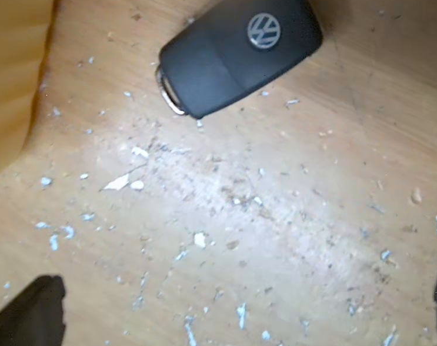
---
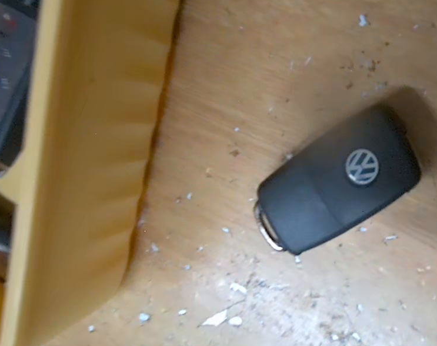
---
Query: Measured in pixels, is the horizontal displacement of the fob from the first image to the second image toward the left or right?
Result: right
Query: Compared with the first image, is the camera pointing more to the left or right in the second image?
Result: left
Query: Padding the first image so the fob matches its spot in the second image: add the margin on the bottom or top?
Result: top
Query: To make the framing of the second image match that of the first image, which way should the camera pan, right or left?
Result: right
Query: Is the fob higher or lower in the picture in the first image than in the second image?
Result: higher
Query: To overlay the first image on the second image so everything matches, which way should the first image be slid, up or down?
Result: down
